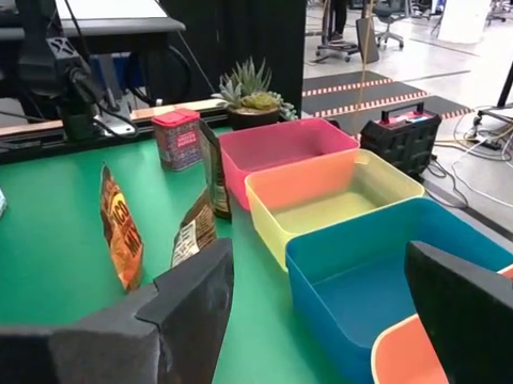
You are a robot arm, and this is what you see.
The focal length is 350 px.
Which direction, right or left, gets the yellow bin located at (310, 193) over to the orange bin located at (405, 362)? -> right
Looking at this shot, is the orange-brown packet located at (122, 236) on the right side of the fingertips? Yes or no? -> no
In comparison to the yellow bin located at (310, 193), how is the orange bin located at (405, 362) placed relative to the camera: closer or farther? -> closer
Camera-relative depth: does the yellow bin located at (310, 193) move closer or farther to get to the orange-brown packet? -> closer
Which is it in the photo: is the orange bin located at (405, 362) up or down from the orange-brown packet? -> down
